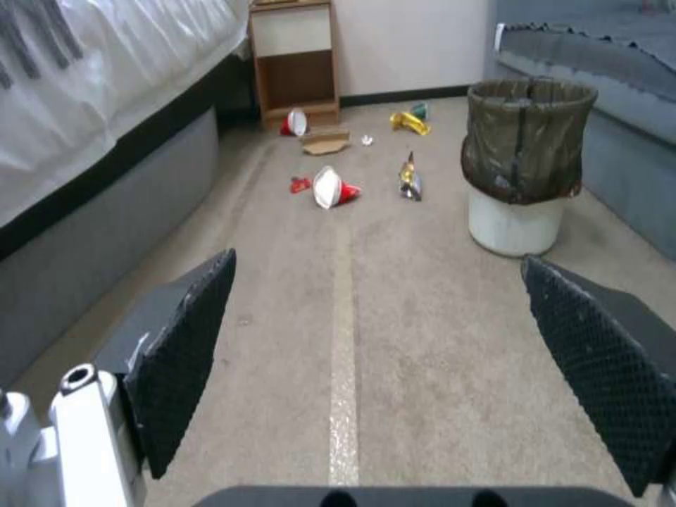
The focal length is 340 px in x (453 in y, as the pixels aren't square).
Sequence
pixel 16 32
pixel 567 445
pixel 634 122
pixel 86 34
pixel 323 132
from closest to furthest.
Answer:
pixel 567 445 < pixel 16 32 < pixel 86 34 < pixel 634 122 < pixel 323 132

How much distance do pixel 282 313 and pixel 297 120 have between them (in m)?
1.111

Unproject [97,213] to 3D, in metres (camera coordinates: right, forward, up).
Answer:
(-0.554, 0.788, 0.072)

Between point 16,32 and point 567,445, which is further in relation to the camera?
point 16,32

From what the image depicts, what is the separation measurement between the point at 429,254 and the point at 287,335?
375 millimetres

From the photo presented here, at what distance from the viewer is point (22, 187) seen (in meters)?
0.525

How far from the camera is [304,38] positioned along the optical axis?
158.8 centimetres

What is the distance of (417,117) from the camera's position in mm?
1648

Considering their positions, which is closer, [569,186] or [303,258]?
[569,186]

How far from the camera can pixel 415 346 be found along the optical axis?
62.2 cm

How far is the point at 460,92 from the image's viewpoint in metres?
1.980

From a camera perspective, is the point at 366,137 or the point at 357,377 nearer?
the point at 357,377

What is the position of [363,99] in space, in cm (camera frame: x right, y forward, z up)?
(14.7, 201.3, 68.1)

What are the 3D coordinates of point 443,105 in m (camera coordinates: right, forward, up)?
(0.572, 1.875, 0.612)

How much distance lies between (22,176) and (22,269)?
0.646 ft

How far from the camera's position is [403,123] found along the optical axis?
1598 mm

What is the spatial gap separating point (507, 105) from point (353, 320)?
0.432m

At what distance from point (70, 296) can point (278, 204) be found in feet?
1.873

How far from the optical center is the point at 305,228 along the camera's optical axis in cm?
97.7

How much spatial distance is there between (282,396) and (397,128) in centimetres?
128.0

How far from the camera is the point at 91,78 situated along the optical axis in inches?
25.64

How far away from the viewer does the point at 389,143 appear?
147.6 centimetres

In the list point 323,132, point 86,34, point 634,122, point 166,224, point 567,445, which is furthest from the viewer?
point 323,132
